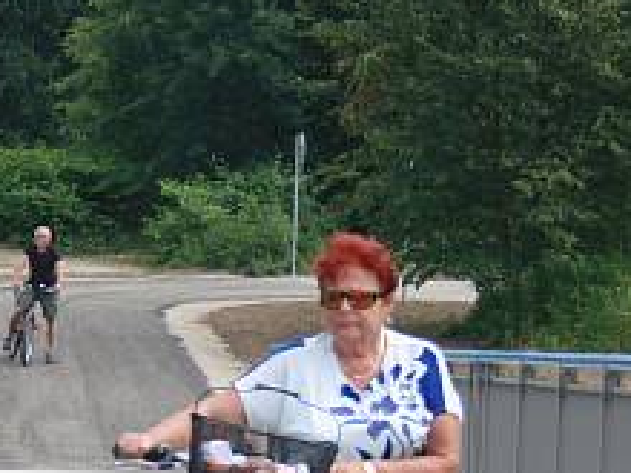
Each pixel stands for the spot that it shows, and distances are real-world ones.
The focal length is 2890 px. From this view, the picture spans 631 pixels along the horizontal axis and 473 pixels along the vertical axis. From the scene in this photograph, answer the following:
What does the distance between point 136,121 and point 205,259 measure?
25.8 ft

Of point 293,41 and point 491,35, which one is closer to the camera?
point 491,35

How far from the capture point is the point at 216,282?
191 ft

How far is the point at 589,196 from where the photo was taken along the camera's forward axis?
41.1 meters

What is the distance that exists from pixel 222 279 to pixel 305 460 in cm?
5299

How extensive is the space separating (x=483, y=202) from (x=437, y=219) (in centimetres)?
70

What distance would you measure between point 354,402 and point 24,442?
2130 cm

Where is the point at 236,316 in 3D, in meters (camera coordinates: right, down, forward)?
(-1.26, 1.29, 46.36)

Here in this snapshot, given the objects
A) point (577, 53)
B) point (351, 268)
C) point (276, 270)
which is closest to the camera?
point (351, 268)

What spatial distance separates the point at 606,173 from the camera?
41050mm

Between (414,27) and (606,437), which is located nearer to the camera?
(606,437)

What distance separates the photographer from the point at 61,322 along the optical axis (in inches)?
1685

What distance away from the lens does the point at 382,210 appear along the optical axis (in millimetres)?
42323

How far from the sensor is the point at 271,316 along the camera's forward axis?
46677 mm

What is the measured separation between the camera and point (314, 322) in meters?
44.6

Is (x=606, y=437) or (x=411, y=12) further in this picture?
(x=411, y=12)

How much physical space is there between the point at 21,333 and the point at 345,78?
1973 cm

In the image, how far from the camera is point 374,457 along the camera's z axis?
7.35 metres

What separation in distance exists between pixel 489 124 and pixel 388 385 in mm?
33423

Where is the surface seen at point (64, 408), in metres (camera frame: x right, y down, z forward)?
(-2.77, 1.90, 31.82)

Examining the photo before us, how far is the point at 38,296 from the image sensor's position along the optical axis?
117 feet

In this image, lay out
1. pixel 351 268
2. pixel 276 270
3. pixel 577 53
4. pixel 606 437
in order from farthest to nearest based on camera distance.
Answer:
1. pixel 276 270
2. pixel 577 53
3. pixel 606 437
4. pixel 351 268

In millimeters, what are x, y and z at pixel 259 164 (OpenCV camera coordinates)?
(-1299, -1664, 67322)
